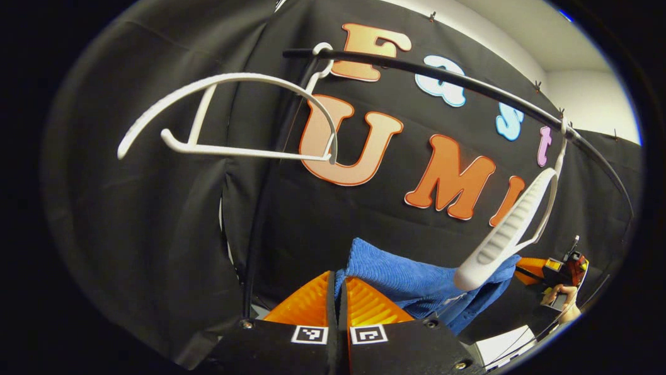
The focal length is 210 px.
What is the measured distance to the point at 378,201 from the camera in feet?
2.213

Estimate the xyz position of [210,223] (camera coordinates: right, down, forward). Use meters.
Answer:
(-0.459, 0.158, 0.647)

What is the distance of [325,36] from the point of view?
54.9 centimetres

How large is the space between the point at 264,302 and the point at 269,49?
4.278ft

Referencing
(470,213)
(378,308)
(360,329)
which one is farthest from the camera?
(470,213)

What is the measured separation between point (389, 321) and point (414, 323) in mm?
14

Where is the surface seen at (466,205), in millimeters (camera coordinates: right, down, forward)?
(510, 87, 648)

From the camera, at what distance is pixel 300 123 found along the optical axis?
25.07 inches

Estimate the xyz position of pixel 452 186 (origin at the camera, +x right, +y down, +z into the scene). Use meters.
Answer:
(0.428, 0.000, 0.632)

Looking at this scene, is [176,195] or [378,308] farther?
[176,195]

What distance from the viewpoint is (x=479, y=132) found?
0.599 metres

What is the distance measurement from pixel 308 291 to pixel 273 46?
0.820 m

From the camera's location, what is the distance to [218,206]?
0.666m

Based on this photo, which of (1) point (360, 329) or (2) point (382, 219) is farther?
(2) point (382, 219)

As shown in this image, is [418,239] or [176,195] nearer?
[176,195]

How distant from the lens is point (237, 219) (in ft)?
2.353

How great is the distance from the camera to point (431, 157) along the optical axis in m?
0.618

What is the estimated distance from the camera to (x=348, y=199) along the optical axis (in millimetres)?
688

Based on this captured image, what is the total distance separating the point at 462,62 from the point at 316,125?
699 mm

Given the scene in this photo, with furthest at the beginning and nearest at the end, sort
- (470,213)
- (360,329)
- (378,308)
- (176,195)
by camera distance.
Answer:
(470,213) → (176,195) → (378,308) → (360,329)

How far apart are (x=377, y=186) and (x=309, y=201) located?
245 mm

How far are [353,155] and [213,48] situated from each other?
608 millimetres

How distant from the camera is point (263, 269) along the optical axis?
2.587 ft
